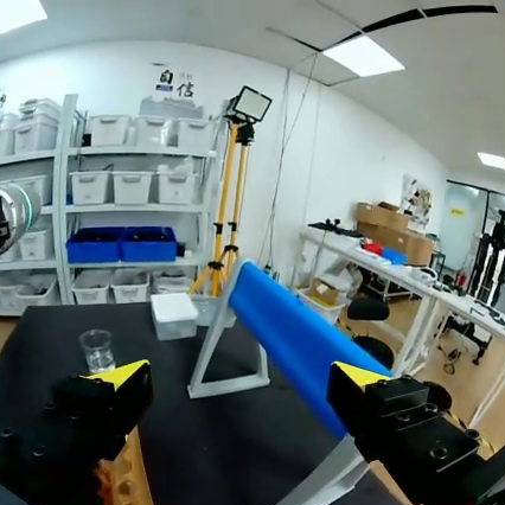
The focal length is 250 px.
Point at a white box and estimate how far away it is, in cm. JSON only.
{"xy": [176, 315], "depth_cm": 58.7}
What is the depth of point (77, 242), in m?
1.553
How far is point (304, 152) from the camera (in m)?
2.527
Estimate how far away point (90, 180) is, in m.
1.375
